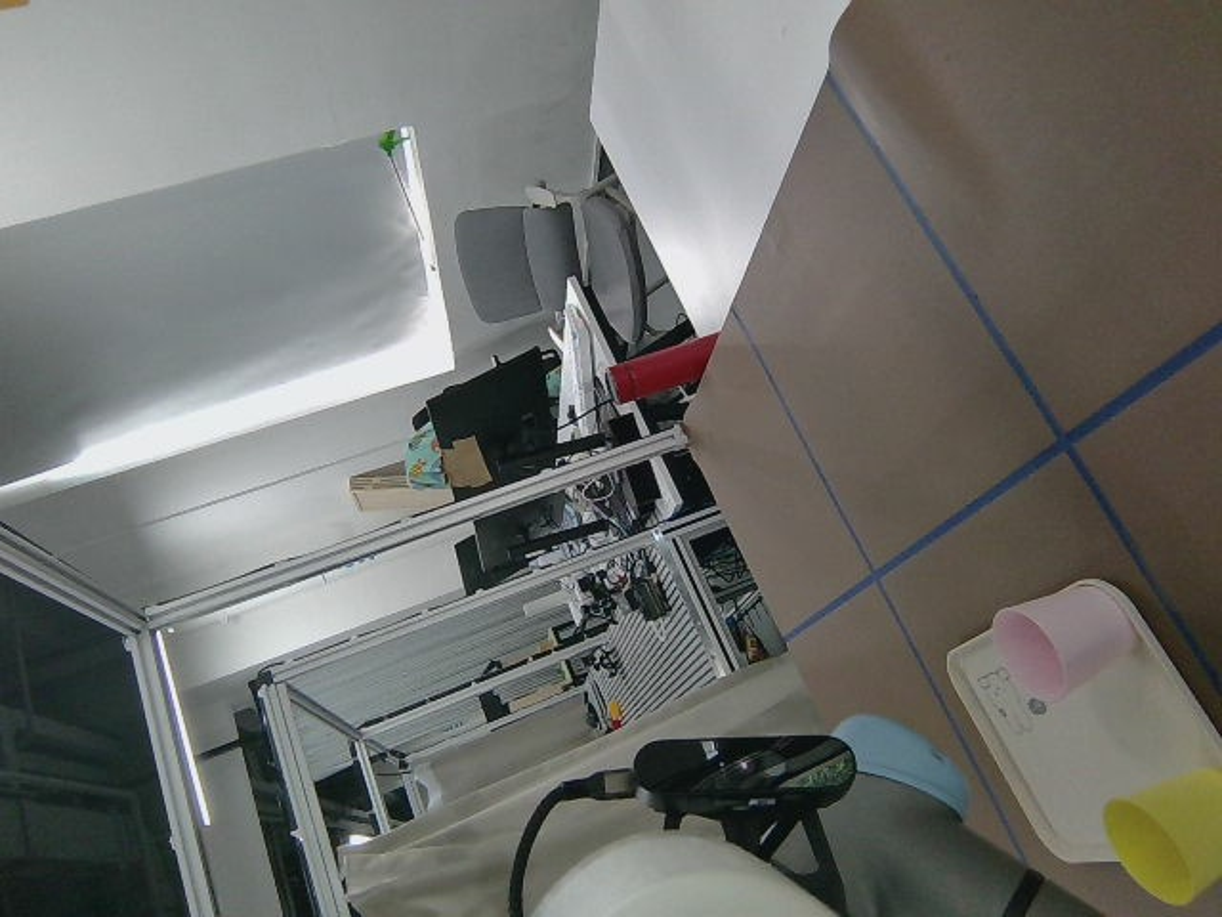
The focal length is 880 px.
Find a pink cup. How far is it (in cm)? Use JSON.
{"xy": [1054, 640], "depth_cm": 64.7}
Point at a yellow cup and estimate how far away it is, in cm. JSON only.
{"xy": [1165, 831], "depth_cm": 64.1}
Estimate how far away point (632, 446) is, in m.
1.516
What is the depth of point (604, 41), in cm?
157.3
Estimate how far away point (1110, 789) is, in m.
0.777
